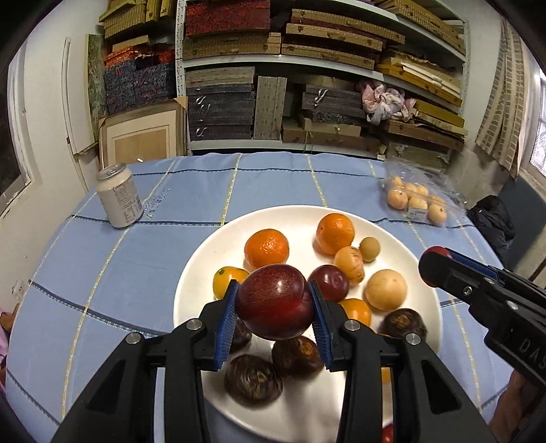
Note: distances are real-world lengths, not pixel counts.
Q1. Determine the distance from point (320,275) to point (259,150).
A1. 45.7 in.

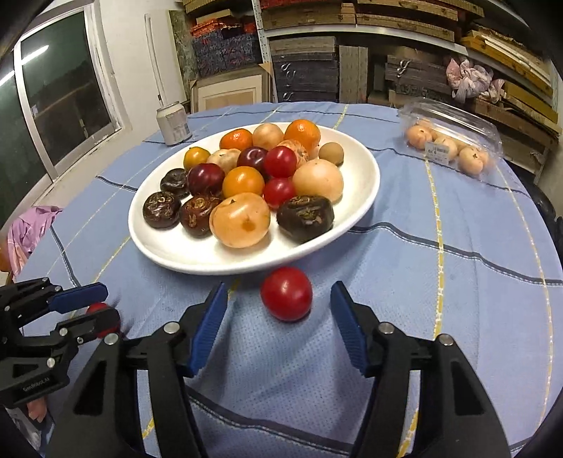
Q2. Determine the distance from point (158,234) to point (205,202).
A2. 2.3 in.

